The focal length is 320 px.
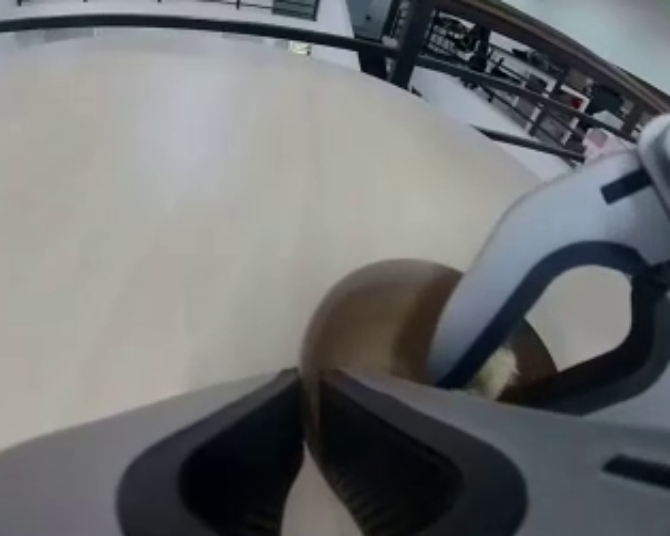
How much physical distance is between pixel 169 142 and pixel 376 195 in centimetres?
19.1

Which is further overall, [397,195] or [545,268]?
[397,195]

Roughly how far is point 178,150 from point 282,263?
0.147 m

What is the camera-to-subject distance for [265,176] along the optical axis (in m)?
0.249

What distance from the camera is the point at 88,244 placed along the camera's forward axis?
0.543 ft

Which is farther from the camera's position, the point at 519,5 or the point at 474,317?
the point at 519,5

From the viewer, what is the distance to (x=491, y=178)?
35.8cm

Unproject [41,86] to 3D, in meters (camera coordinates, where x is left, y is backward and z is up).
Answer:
(0.360, -0.260, 0.211)

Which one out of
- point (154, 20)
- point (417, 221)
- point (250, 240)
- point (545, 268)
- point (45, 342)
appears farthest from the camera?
point (154, 20)

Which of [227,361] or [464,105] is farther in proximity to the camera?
[464,105]

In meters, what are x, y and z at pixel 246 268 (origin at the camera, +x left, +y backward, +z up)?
(0.053, -0.189, -0.001)

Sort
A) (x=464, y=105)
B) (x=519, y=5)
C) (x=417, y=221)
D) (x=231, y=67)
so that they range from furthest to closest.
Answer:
(x=519, y=5)
(x=464, y=105)
(x=231, y=67)
(x=417, y=221)

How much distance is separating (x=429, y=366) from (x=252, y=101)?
341 mm

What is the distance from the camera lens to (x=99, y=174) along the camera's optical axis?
202 millimetres

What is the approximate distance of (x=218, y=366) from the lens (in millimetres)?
149

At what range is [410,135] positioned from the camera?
0.375 meters

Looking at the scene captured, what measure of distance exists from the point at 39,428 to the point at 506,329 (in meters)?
0.194

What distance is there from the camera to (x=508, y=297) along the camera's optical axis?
10.2 centimetres

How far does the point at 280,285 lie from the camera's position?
0.188 meters

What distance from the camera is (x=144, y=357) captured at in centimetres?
14.0

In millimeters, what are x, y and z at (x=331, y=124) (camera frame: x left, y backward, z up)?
(2, -340, 162)

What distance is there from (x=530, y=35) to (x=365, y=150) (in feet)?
3.007

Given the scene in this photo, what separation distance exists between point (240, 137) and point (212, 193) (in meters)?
0.089
